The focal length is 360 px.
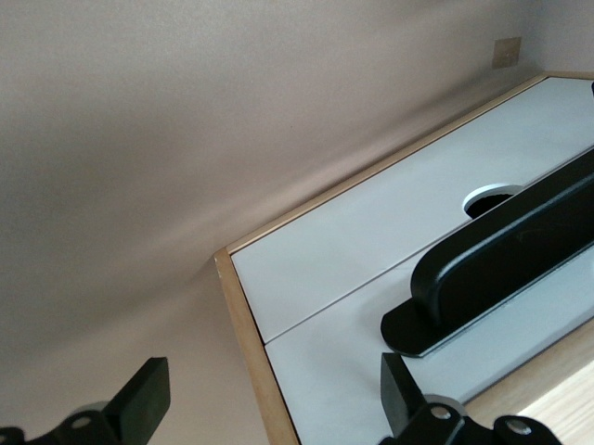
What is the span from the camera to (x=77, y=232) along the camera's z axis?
247mm

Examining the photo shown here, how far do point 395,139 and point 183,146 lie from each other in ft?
0.576

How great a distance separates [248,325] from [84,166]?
0.148 metres

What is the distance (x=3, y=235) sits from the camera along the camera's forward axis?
231 millimetres

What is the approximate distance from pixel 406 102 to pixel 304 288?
18.4cm

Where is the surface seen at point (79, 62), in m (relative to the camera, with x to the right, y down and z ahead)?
(-0.129, -0.096, 0.208)

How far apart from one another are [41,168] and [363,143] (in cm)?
23.0

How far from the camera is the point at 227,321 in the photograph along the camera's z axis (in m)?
0.324

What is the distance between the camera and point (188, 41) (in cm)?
22.4

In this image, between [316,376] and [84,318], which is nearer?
[316,376]

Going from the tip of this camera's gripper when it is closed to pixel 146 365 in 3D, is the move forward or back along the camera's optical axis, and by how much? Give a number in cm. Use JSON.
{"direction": "back", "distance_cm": 2.5}

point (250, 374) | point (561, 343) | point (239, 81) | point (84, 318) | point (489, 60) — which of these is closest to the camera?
point (561, 343)

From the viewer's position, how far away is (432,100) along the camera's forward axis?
0.306 meters

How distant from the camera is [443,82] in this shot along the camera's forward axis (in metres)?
0.302

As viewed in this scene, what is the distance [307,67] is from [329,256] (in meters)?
0.136

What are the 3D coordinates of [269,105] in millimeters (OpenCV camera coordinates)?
(-22, -87, 258)

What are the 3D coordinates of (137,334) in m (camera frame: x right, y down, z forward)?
(-0.134, 0.089, 0.296)

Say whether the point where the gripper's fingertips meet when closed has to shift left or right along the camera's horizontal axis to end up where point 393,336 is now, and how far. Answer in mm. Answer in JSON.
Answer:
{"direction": "right", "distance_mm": 54}

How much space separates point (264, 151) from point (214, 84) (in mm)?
58

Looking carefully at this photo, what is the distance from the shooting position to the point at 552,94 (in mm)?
301

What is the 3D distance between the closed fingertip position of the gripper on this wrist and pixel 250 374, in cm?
2.6

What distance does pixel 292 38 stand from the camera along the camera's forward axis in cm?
24.5

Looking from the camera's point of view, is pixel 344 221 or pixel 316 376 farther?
pixel 344 221

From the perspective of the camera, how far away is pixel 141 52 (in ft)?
0.712

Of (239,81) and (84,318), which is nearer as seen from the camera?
(239,81)

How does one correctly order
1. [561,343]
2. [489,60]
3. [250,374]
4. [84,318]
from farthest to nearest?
[489,60]
[84,318]
[250,374]
[561,343]

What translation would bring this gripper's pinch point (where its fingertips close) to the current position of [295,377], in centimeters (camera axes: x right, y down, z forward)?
(0.8, 0.9, 0.4)
